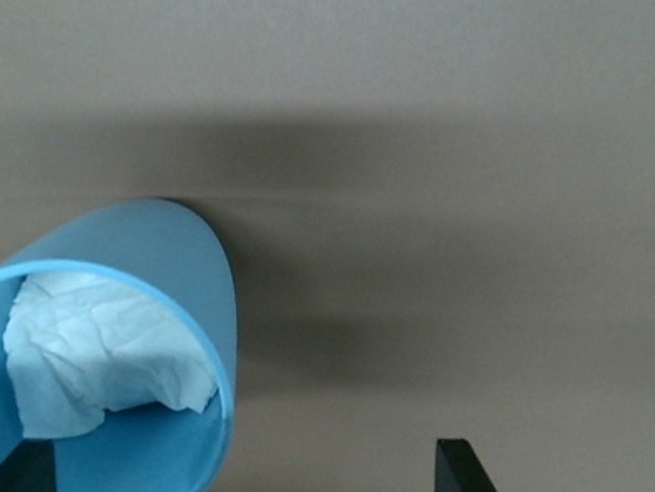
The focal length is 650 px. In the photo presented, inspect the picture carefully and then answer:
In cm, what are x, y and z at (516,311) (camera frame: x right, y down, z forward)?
(7.6, 2.6, 26.8)

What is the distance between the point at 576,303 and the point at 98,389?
0.19m

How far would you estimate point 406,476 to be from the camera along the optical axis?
291mm

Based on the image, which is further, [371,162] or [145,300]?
[371,162]

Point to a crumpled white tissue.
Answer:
[100, 361]

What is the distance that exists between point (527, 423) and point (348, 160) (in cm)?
14.0

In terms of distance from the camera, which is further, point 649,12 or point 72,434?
point 649,12

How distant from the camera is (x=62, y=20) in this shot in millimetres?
221

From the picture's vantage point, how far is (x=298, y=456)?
11.22 inches

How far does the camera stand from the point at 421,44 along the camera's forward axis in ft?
0.76

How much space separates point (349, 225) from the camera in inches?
9.93

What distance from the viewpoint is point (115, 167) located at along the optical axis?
23.9cm

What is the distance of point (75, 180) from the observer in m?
0.24

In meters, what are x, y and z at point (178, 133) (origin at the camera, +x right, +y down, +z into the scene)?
(-0.056, -0.042, 0.236)

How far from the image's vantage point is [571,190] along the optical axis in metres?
0.25

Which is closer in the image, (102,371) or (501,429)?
(102,371)

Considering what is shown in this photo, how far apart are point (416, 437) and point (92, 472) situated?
0.15m

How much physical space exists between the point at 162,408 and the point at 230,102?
0.11 m
